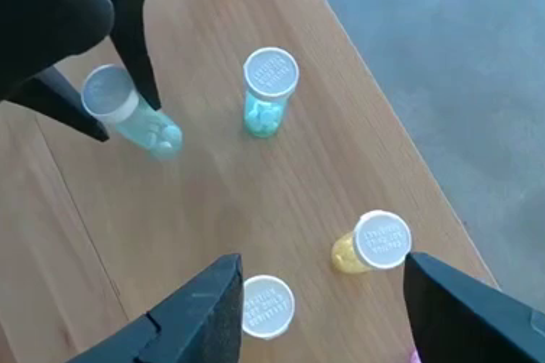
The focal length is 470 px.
**Question:** From the fingertips, how far forward (along the gripper axis) is the pale greenish medicine bottle @ (114, 103) in m?
**Answer:** 0.131

**Question:** How much further along its pointing direction must the tool tip go to reach the level of the cap @ (269, 297) in m?
**Answer:** 0.074

**Question:** Robot, how far up or down in your own frame do you need to shift to line up with the pale greenish medicine bottle @ (114, 103) in m?
**Answer:** 0.016 up

**Question:** How much lateral travel brings the tool tip in line with the cap @ (269, 297) in m?
**Answer:** 0.018 left

**Question:** Q: lateral offset of the pale greenish medicine bottle @ (114, 103) from the end effector's fingertips. Give it in m.
**Answer:** 0.094 left

**Question:** Teleop check: in the wrist view, should I jog up or down to line up with the cap @ (269, 297), and how far in m?
**Answer:** 0.056 down

